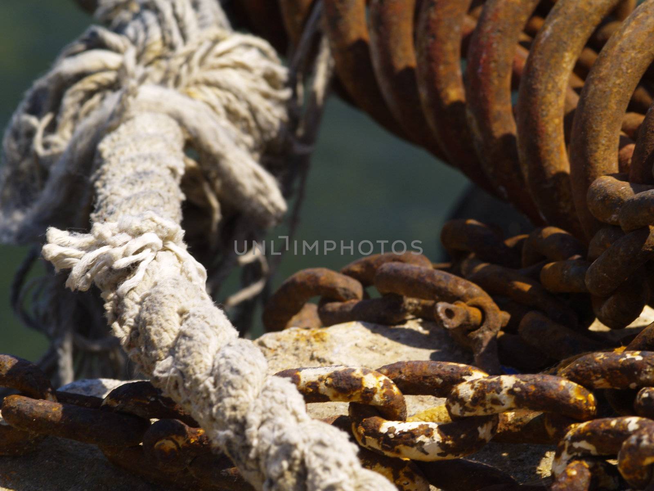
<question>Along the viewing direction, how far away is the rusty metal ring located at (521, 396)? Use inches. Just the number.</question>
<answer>19.9</answer>
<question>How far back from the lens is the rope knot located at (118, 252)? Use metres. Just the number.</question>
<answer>0.579</answer>
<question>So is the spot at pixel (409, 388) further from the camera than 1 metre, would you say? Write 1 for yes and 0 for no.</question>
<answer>0</answer>
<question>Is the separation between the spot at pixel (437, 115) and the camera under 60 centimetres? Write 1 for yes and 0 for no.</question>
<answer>0</answer>
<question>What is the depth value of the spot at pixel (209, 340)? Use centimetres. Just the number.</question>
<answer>53.0</answer>
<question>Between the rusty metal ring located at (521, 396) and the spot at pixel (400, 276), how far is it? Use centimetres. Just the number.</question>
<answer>17.1</answer>
